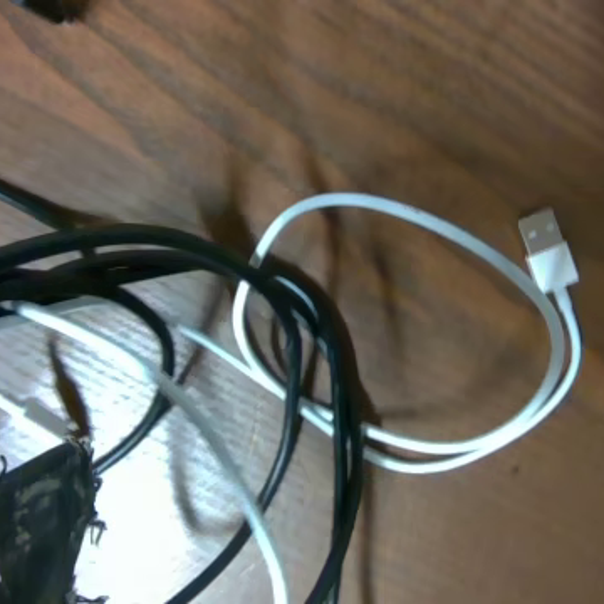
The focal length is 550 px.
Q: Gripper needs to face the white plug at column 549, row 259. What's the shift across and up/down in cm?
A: right by 6.6 cm, up by 0.8 cm
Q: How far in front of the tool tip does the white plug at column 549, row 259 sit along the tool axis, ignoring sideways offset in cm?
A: 10.1 cm
